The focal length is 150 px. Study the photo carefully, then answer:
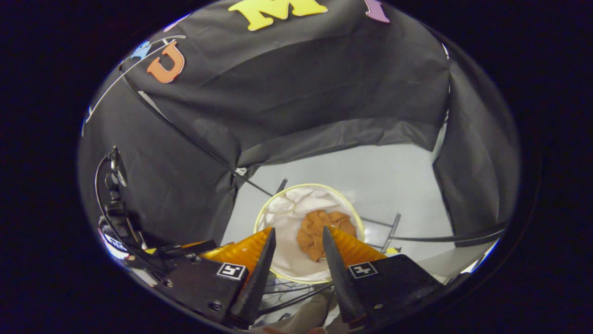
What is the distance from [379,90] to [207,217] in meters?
1.670

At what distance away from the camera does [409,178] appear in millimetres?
625

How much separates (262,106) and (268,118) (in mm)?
99

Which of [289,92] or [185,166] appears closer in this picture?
[289,92]

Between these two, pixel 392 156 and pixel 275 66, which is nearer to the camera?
pixel 275 66

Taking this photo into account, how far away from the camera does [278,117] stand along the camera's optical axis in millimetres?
795

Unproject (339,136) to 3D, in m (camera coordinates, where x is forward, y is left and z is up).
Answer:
(0.921, -0.274, 0.253)

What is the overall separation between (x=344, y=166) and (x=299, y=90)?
1.810 ft

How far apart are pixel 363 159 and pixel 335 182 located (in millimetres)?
229

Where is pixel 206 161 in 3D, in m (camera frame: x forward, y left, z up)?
(0.867, 0.613, 0.073)

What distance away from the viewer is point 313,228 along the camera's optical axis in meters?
0.547

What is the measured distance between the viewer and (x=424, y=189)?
0.551m

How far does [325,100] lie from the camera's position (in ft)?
2.344

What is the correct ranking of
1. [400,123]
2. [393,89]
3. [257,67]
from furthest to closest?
[400,123] → [393,89] → [257,67]

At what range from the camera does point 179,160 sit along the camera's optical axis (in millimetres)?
762

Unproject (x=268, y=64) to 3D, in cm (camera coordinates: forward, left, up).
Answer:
(48.3, 12.9, 53.0)

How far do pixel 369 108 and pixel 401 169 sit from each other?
448mm

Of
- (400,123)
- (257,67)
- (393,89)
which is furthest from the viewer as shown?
(400,123)

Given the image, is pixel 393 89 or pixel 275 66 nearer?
pixel 275 66

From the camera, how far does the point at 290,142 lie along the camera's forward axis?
1.002 metres

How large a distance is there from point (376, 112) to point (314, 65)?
517mm

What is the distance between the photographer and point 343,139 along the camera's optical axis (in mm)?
916

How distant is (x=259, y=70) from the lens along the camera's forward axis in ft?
1.664
